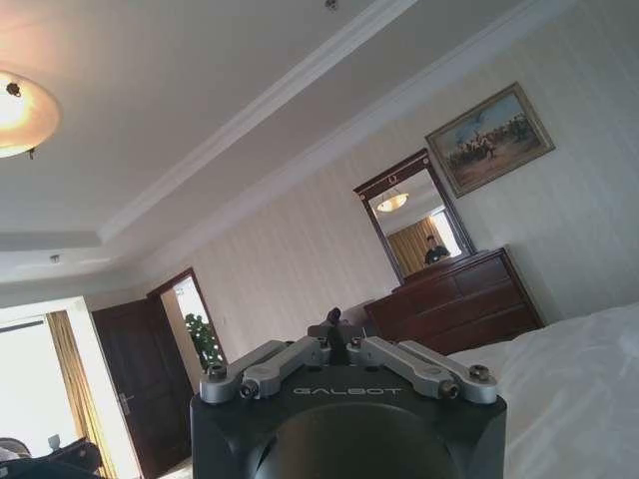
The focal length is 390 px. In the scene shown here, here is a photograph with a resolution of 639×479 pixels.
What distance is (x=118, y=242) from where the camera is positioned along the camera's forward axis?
411.0cm

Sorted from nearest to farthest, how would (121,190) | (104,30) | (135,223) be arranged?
(104,30) < (121,190) < (135,223)

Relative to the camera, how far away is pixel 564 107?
9.498 feet

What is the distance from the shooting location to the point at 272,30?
7.640 ft

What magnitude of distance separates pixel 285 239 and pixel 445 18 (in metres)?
2.418

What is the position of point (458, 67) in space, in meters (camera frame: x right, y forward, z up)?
(1.189, 3.221, 1.453)

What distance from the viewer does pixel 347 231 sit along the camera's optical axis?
12.379 feet

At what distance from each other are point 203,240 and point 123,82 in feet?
8.527

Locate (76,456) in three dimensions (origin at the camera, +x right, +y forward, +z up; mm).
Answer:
(-1667, 2709, -1498)

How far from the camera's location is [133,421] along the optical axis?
4.246m

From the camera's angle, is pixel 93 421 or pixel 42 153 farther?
pixel 93 421

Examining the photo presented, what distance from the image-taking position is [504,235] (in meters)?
3.121

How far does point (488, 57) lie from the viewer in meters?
3.122

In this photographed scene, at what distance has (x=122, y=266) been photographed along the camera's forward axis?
4.891 meters

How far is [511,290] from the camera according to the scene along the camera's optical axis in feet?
8.852

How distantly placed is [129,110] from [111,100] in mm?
155

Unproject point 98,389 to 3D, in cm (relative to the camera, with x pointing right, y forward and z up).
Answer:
(-248.5, 444.8, -169.0)

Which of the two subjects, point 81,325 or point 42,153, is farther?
point 81,325

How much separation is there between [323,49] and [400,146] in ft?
3.882

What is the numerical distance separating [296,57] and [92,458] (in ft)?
11.156

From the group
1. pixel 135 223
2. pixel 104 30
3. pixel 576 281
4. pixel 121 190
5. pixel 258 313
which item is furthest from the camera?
pixel 258 313

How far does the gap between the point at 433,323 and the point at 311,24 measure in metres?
2.248

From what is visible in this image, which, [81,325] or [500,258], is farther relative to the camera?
[81,325]
